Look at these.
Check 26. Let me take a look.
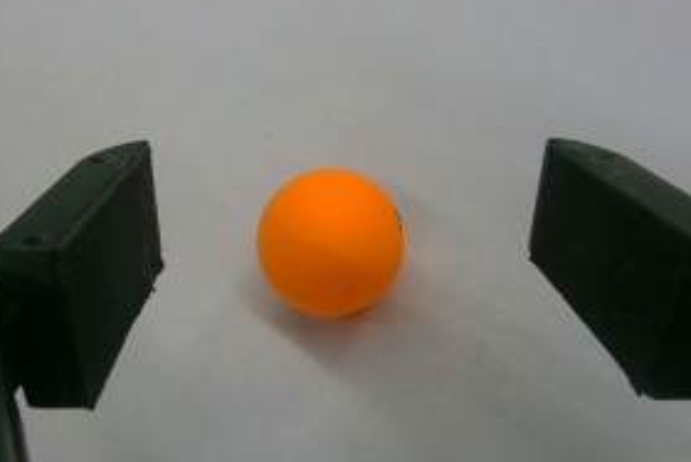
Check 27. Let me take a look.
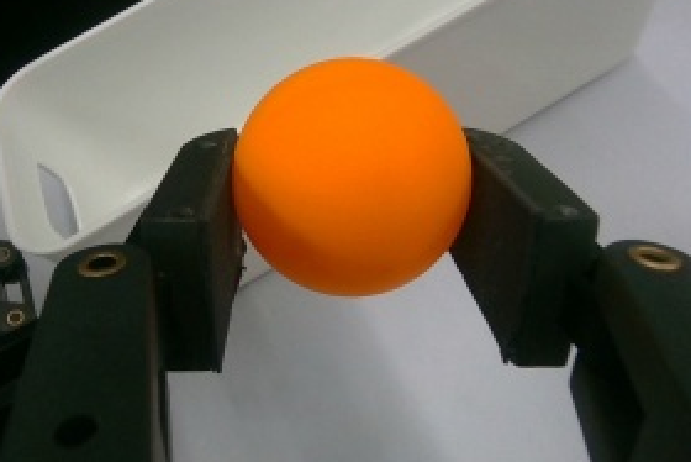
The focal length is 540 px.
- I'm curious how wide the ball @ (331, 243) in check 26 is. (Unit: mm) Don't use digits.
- thirty-eight millimetres
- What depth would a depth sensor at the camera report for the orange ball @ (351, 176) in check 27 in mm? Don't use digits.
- eighty-five millimetres
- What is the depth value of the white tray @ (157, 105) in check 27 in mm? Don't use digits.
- two hundred sixty-five millimetres
